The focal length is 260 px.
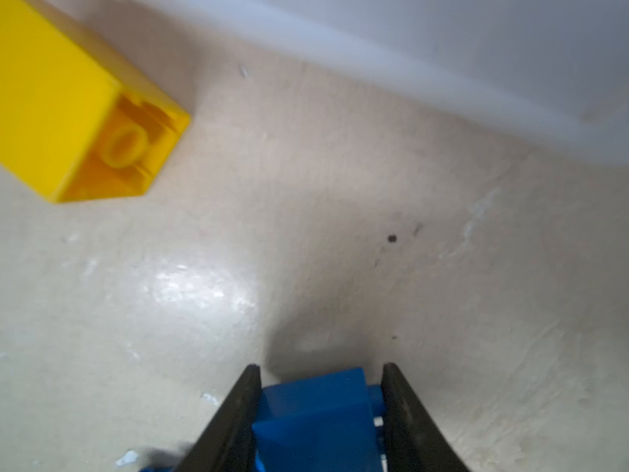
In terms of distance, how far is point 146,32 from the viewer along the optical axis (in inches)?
3.36

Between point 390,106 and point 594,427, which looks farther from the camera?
point 594,427

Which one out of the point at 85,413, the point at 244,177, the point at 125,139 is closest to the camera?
the point at 125,139

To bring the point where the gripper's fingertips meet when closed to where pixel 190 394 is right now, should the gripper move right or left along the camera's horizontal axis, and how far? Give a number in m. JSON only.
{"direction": "left", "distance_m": 0.054}

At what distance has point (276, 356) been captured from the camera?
105 mm

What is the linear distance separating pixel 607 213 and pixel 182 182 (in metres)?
0.150

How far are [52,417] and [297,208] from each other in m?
0.134

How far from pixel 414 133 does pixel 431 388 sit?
9.2 centimetres

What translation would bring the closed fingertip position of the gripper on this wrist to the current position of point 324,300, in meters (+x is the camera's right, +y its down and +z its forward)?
(0.001, -0.027, 0.005)

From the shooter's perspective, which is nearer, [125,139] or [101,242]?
[125,139]

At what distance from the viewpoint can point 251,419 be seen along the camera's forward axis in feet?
0.274

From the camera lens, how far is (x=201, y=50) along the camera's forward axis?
0.086 metres

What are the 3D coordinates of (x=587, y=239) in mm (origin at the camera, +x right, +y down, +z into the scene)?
(98, 1, 93)

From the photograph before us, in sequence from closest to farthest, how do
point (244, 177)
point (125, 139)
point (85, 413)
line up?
1. point (125, 139)
2. point (244, 177)
3. point (85, 413)

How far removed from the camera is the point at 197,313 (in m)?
0.103

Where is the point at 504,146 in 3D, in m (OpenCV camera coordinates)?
(0.064, -0.028, 0.088)

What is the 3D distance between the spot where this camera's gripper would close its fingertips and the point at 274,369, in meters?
0.022

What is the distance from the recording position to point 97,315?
10.5 cm

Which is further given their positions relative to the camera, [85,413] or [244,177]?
[85,413]

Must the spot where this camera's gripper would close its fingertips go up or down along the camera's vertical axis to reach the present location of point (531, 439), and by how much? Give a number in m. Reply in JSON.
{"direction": "down", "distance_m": 0.030}

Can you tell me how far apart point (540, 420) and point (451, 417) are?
0.121 ft

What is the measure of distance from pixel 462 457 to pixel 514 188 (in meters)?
0.106

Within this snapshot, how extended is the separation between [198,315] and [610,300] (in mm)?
156

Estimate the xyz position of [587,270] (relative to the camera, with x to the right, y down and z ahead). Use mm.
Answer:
(100, 12, 95)

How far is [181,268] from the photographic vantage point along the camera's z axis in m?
0.100

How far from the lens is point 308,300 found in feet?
0.330

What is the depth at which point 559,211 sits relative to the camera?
9.1cm
